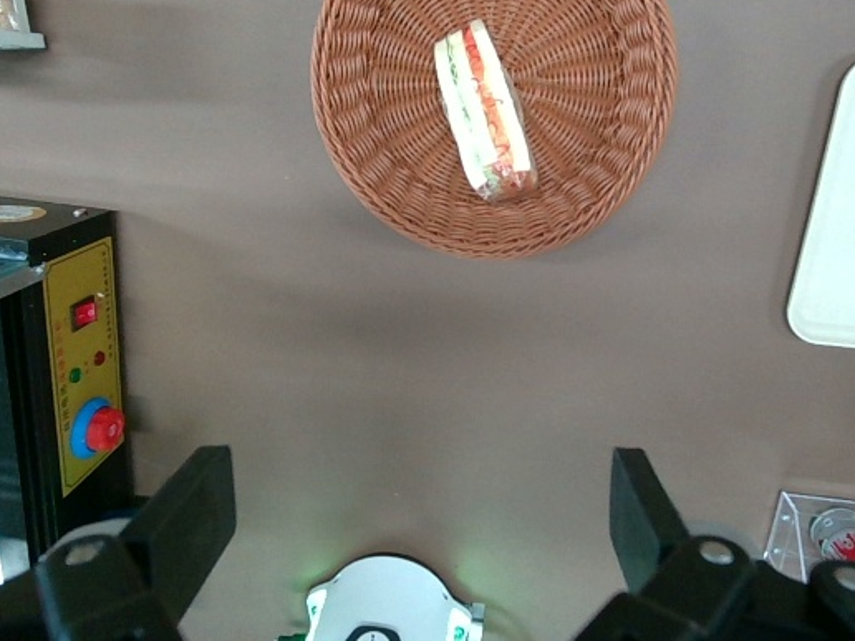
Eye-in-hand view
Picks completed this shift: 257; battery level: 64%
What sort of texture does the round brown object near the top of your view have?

It has a woven, wicker-like texture with ridged strands.

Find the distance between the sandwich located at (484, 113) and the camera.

484mm.

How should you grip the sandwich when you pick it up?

Grip it gently across its narrow sides so the soft bread and filling aren't squashed.

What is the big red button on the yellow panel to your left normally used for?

Stopping a machine in an emergency

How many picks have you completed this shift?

257 picks

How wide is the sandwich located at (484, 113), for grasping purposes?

53mm.

